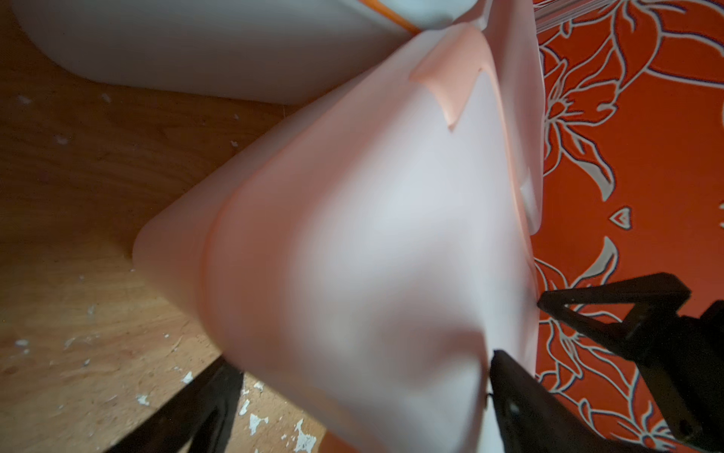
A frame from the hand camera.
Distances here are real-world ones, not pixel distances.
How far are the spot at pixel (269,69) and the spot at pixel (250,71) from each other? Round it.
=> ~1 cm
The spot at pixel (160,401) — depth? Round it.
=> ~14 cm
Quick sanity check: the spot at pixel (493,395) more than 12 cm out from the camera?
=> no
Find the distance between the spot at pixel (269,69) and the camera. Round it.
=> ~14 cm
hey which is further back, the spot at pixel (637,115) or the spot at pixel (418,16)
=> the spot at pixel (637,115)
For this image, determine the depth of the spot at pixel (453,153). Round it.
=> ~7 cm
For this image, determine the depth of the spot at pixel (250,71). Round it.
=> ~14 cm
